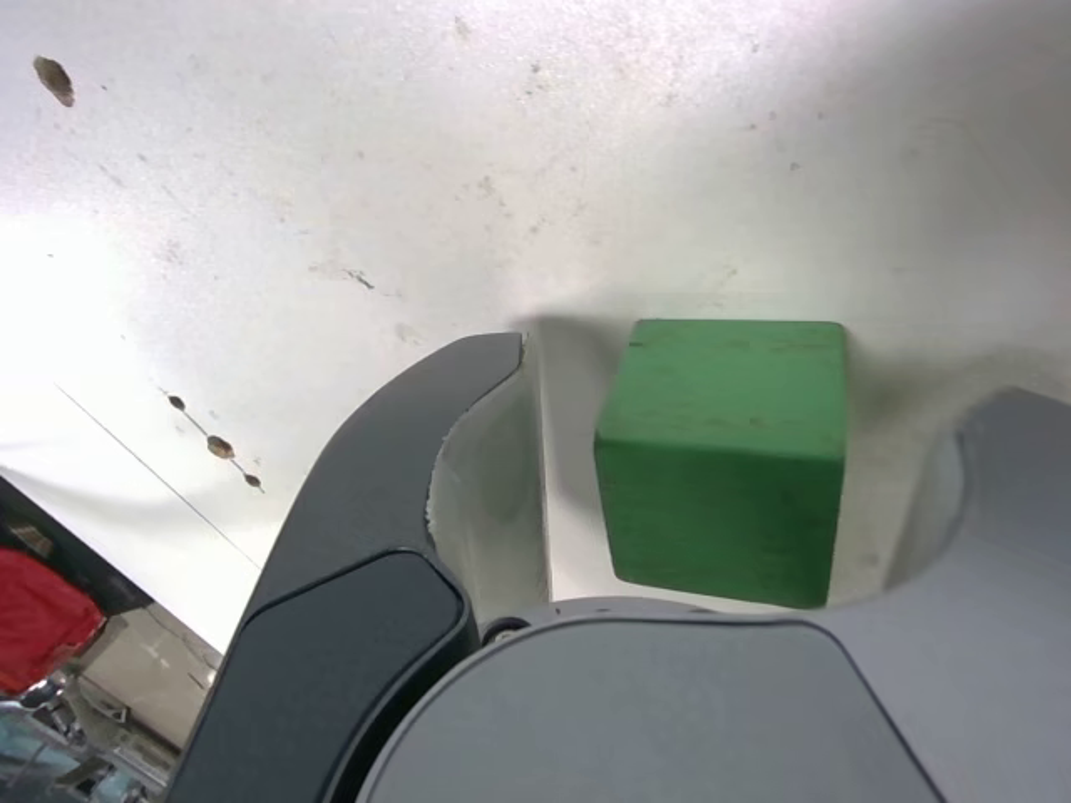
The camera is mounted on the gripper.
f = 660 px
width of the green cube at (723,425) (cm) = 3.8
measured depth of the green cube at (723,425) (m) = 0.105
